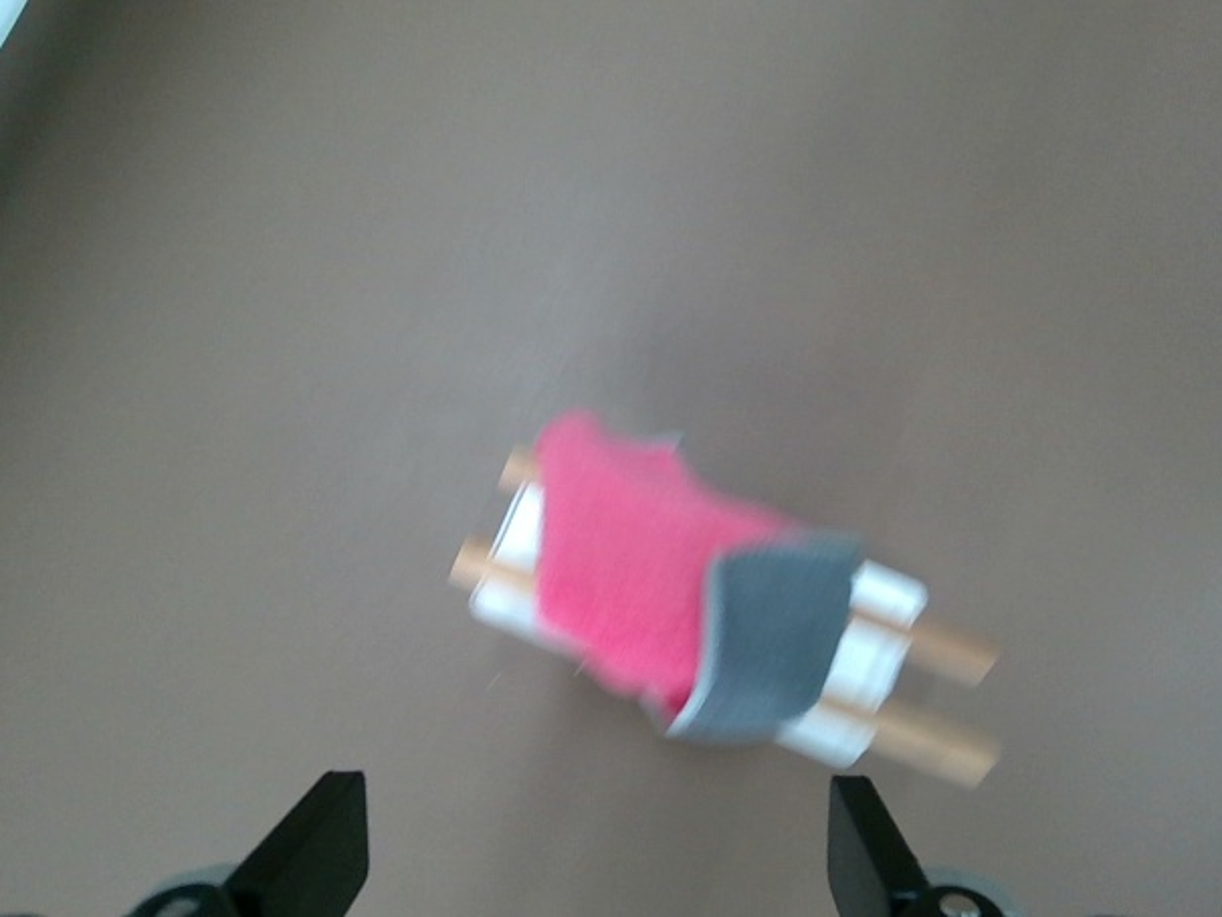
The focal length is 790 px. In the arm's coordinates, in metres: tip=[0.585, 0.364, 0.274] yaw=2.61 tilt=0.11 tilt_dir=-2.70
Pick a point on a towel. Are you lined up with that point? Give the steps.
Towel: pixel (629, 556)
Where the gripper would land: (605, 652)
Error right in the picture ≈ 0.010 m
Error up in the picture ≈ 0.037 m
Picture right, in the arm's axes = (cos(yaw), sin(yaw)) = (cos(2.61), sin(2.61)) = (-0.862, 0.507)
Picture up, in the arm's axes = (-sin(yaw), cos(yaw)) = (-0.507, -0.862)
Move = error right · picture right + error up · picture up = 0.010 · (-0.862, 0.507) + 0.037 · (-0.507, -0.862) = (-0.027, -0.027) m
Target = tip + move = (0.585, 0.364) + (-0.027, -0.027) = (0.558, 0.337) m
Length of the move = √((-0.027)² + (-0.027)²) = 0.038 m
Lined up (within 0.02 m)? 0.038 ≥ 0.02, so no
